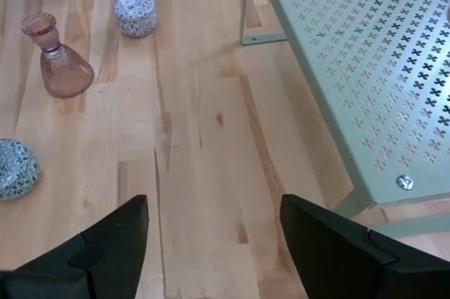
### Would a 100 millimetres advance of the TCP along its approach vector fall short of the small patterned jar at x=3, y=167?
yes

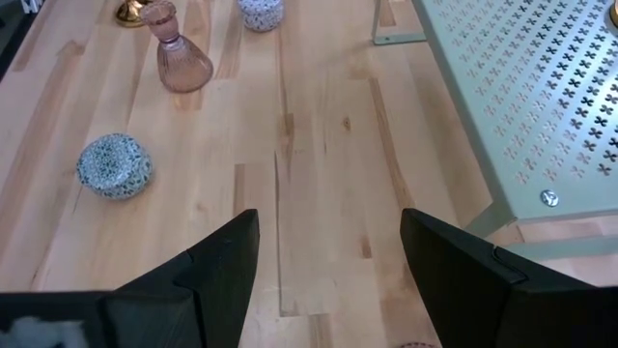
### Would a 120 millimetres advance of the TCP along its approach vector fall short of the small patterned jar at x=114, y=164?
yes

